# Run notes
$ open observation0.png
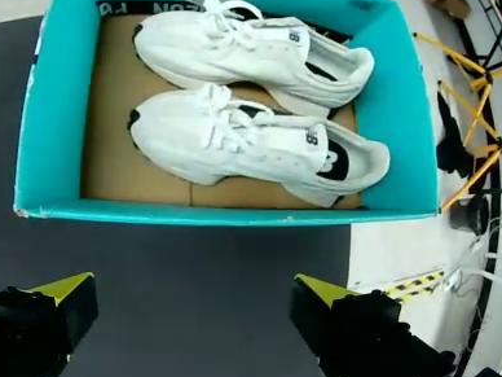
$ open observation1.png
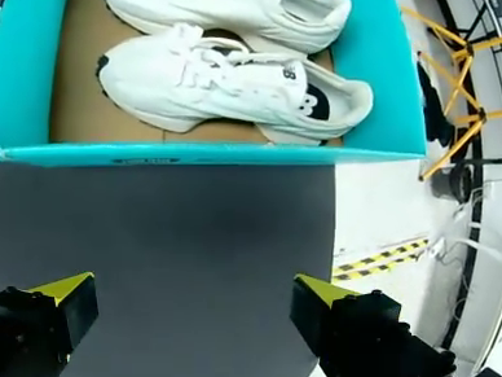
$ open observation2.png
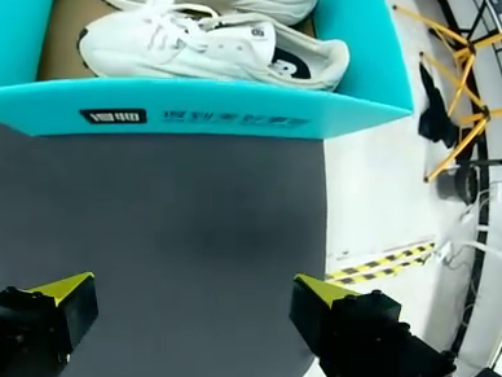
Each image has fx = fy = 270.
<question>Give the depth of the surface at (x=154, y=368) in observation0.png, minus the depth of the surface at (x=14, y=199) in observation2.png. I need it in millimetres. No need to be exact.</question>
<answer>72 millimeters.</answer>
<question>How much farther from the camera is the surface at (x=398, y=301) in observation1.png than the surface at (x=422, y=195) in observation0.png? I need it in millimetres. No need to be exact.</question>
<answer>1357 millimeters.</answer>
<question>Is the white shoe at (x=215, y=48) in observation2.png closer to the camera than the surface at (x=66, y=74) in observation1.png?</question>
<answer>Yes.</answer>
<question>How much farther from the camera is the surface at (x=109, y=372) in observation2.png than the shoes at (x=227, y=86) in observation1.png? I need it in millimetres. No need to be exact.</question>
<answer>54 millimeters.</answer>
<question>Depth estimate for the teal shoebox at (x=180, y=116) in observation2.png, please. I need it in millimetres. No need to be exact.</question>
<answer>Approximately 232 millimeters.</answer>
